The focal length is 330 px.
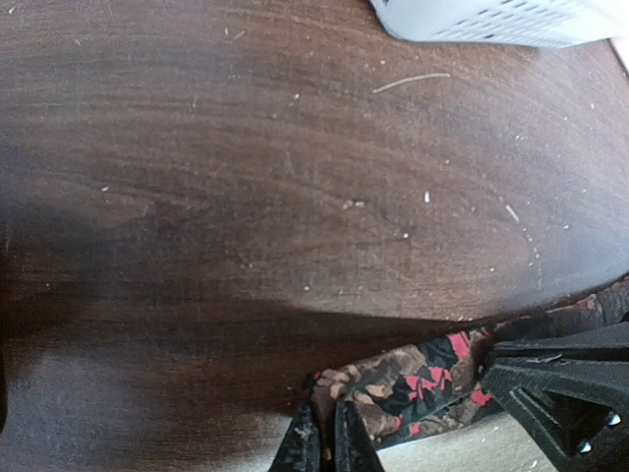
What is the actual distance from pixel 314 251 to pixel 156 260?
0.189 feet

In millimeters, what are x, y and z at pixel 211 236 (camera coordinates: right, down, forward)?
(-39, -3, 112)

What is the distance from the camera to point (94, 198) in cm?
9.8

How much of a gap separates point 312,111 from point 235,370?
105mm

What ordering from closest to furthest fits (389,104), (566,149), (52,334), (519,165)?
(52,334) < (389,104) < (519,165) < (566,149)

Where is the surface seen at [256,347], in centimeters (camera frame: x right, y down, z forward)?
(-2.4, 3.6, 11.2)

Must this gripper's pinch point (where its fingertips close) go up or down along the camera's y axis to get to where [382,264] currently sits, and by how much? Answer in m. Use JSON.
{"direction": "up", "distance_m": 0.045}

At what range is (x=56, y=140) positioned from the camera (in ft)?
0.308

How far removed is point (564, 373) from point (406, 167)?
0.368 feet

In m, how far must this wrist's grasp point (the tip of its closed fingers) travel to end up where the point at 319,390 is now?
0.008

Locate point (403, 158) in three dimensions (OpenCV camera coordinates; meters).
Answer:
(0.035, -0.038, 0.140)

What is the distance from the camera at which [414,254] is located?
0.137m

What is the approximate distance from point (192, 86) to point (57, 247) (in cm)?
8.0

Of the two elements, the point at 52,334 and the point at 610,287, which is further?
the point at 610,287

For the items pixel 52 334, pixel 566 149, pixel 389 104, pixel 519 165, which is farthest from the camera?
pixel 566 149

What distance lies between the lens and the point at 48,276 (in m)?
0.090

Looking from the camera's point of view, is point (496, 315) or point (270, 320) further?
point (496, 315)

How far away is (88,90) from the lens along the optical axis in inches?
3.90

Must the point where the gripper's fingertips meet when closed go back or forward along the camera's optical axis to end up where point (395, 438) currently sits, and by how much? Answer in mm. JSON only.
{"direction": "forward", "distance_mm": 22}

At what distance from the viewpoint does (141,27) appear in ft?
0.352

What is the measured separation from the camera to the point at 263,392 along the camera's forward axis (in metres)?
0.111

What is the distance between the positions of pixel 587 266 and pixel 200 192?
0.249 meters

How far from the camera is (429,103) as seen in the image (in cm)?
14.9

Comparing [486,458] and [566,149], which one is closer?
[486,458]

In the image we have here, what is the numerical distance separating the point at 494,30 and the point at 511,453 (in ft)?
0.789

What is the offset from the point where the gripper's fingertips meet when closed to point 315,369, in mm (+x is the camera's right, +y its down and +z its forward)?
(-4, -6, 25)

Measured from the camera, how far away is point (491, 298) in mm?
150
